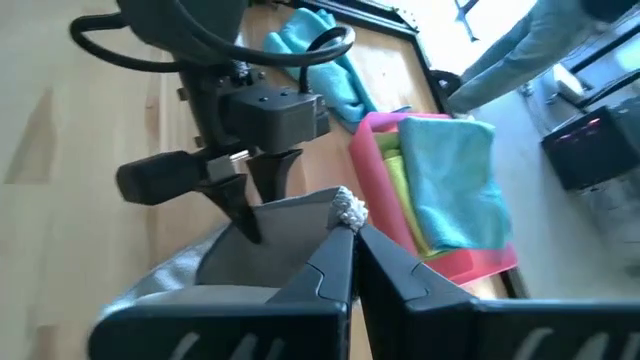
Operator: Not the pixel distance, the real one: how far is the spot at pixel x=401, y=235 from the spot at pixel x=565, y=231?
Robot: Approximately 2.41 meters
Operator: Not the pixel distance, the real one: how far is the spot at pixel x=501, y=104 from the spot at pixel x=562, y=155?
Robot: Approximately 0.60 meters
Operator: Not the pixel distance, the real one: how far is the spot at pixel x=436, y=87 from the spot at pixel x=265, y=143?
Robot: Approximately 0.54 meters
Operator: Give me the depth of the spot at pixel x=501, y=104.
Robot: Approximately 2.55 meters
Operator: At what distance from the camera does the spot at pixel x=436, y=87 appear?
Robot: Approximately 0.66 meters
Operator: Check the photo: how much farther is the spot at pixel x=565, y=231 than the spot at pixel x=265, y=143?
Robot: Approximately 1.99 meters
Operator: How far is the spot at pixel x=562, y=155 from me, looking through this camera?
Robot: Approximately 2.48 meters
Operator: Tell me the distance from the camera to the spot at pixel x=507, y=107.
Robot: Approximately 2.57 meters
